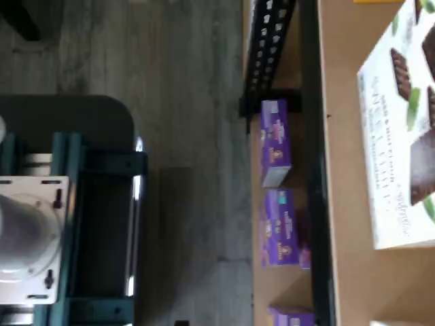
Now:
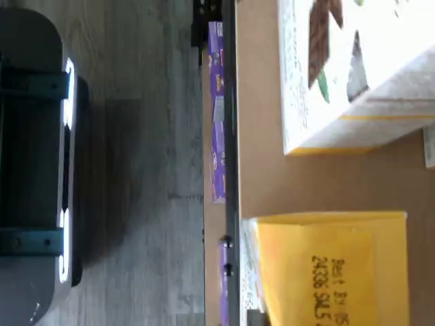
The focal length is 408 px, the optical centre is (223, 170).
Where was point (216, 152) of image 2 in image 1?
[270, 220]
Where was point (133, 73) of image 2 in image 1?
[185, 142]
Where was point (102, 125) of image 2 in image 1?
[156, 191]
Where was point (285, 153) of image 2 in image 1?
[377, 248]
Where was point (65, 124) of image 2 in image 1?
[135, 199]
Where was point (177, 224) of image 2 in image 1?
[226, 288]
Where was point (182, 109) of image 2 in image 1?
[230, 176]
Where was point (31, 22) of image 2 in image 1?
[108, 106]
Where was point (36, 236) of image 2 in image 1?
[108, 304]
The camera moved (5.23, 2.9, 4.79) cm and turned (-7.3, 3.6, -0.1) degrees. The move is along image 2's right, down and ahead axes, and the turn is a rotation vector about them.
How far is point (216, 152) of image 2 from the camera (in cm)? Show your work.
Same point in image 1: (270, 220)
Lens distortion: small
Corrected for the turn = (270, 220) rotated by (7.3, -3.6, 0.1) degrees = (244, 168)
Shift in x = 244 − 216 = 28 px
Pixels from centre = 244 − 223 = 21 px
Depth = (focal length × move right − pixels from centre × move ahead) / shift = (408 × 5.23 − 21 × 4.79) / 28 = (2133.84 − 100.59) / 28 = 2033.25 / 28 = 72.6 cm
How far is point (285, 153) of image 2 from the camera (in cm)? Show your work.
Same point in image 1: (377, 248)
Lens distortion: small
Corrected for the turn = (377, 248) rotated by (7.3, -3.6, 0.1) degrees = (346, 194)
Shift in x = 346 − 285 = 61 px
Pixels from centre = 346 − 223 = 123 px
Depth = (focal length × move right − pixels from centre × move ahead) / shift = (408 × 5.23 − 123 × 4.79) / 61 = (2133.84 − 589.17) / 61 = 1544.67 / 61 = 25.3 cm
